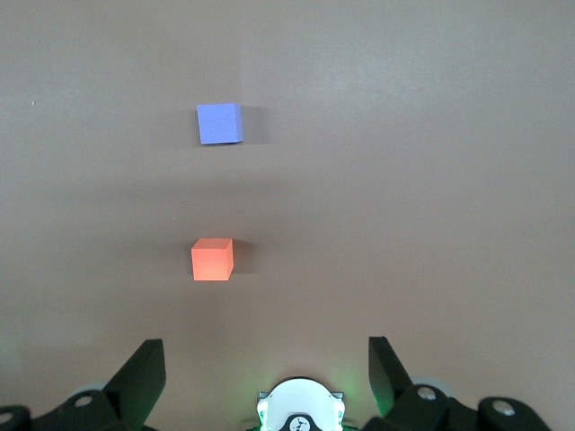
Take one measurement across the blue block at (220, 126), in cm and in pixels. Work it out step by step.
Real size ~ 5.9 cm
Edge pixels: (219, 104), (221, 143)
Size in the image = sqrt((221 - 219)**2 + (143 - 104)**2) = 39 px
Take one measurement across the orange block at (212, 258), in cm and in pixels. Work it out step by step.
Real size ~ 7.7 cm
Edge pixels: (212, 238), (212, 280)
Size in the image = 280 - 238 = 42 px
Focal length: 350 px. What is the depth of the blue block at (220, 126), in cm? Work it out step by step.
Distance from the camera = focal length * real size / size in the image = 350 * 5.9 / 39 = 52.9 cm
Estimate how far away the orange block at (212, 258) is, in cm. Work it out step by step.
Distance from the camera = focal length * real size / size in the image = 350 * 7.7 / 42 = 64.2 cm
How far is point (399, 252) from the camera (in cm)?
65.6
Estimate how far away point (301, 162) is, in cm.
61.7
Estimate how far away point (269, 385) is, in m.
0.747
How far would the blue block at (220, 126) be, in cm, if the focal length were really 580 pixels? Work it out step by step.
Distance from the camera = focal length * real size / size in the image = 580 * 5.9 / 39 = 87.7 cm
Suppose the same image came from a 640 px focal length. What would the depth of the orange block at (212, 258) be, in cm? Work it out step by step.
Distance from the camera = focal length * real size / size in the image = 640 * 7.7 / 42 = 117.3 cm
